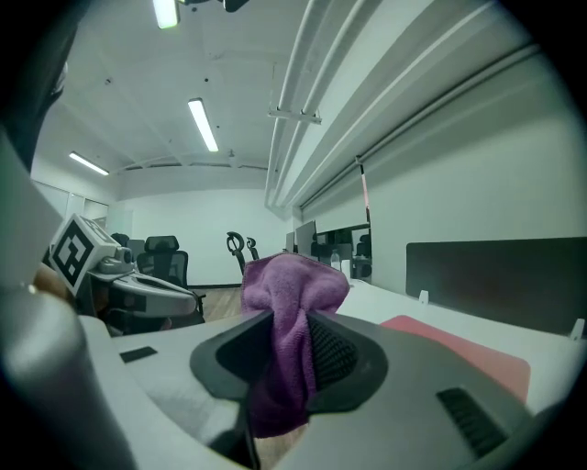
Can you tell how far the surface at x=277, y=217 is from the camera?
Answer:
approximately 3437 mm
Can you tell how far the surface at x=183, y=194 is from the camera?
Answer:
approximately 2826 mm
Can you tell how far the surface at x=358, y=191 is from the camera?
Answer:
approximately 1174 mm
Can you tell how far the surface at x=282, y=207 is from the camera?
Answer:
approximately 3494 mm
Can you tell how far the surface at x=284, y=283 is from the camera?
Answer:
approximately 113 mm
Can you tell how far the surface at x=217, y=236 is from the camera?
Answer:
approximately 3003 mm
